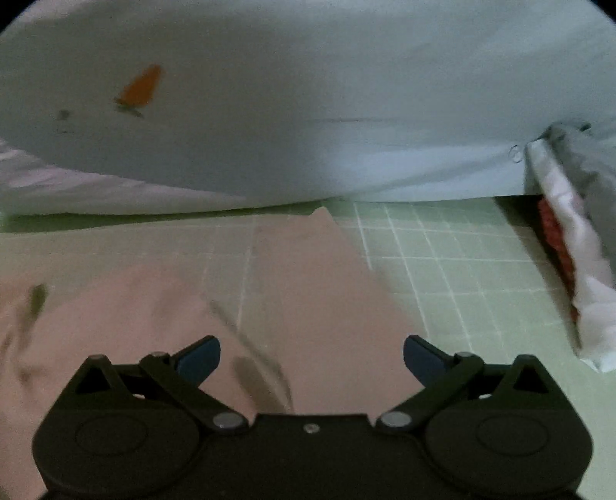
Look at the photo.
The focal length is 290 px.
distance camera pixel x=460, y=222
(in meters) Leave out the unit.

0.327

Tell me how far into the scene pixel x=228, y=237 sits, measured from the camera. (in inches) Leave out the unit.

11.1

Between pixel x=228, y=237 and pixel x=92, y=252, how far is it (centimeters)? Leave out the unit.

17.1

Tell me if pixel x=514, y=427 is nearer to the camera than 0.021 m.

No.

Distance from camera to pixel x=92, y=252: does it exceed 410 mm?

No.

